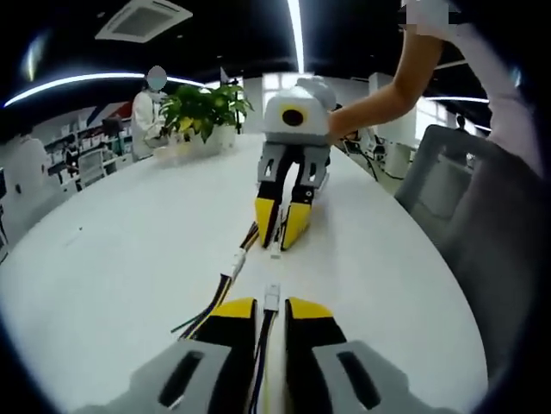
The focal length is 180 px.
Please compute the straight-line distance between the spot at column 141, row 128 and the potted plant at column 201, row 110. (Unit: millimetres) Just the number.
943
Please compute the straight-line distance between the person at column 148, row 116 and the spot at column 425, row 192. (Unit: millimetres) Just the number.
1721
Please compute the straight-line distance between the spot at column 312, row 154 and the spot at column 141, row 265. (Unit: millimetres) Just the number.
239
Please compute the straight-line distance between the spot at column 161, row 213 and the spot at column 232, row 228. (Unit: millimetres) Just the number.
144
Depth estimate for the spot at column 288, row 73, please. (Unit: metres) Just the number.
4.582
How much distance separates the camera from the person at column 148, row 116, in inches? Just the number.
41.8
